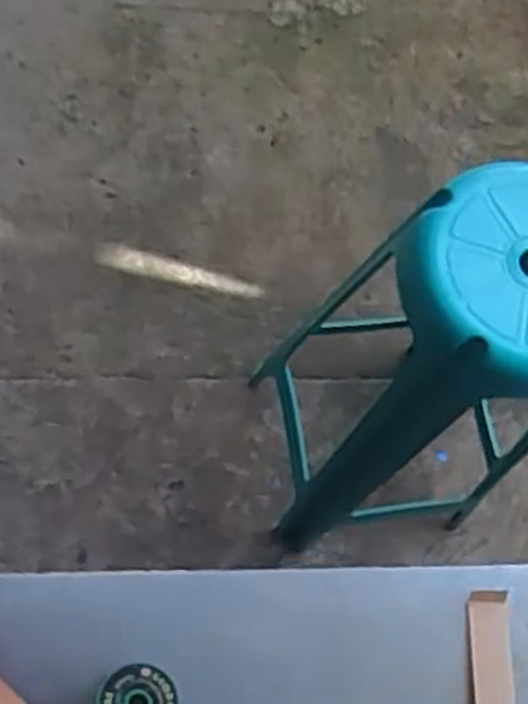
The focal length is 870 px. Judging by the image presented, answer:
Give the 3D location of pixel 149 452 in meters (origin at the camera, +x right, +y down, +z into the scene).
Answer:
(-0.213, 0.188, 1.583)

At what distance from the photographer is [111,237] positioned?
1777 millimetres

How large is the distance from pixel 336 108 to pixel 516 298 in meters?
0.98

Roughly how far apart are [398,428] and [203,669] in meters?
0.53

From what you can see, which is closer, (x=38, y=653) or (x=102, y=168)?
(x=38, y=653)

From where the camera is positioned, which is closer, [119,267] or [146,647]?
[146,647]

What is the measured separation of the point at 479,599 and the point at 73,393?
3.174 ft

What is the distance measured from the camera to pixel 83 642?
0.76 meters

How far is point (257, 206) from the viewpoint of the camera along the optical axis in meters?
1.84

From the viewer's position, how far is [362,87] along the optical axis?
196.9 centimetres

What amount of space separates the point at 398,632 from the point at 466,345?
1.172 feet

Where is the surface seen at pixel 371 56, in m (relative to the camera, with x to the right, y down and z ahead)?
(0.218, -0.609, 1.998)

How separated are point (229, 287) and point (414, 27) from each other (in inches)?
28.84

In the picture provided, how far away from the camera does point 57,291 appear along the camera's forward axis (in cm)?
166.1

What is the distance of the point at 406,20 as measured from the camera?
205.1cm

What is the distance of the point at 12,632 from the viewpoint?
758 mm

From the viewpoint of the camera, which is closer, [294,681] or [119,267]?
[294,681]

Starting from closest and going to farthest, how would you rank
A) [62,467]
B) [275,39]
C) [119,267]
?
1. [62,467]
2. [119,267]
3. [275,39]

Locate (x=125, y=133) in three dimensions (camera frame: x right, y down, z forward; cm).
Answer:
(-29.1, -43.7, 185.7)

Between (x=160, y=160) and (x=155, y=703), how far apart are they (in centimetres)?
134.2

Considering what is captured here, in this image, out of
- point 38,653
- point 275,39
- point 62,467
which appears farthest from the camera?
point 275,39

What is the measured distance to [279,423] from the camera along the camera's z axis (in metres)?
1.64

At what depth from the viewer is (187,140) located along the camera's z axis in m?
1.87
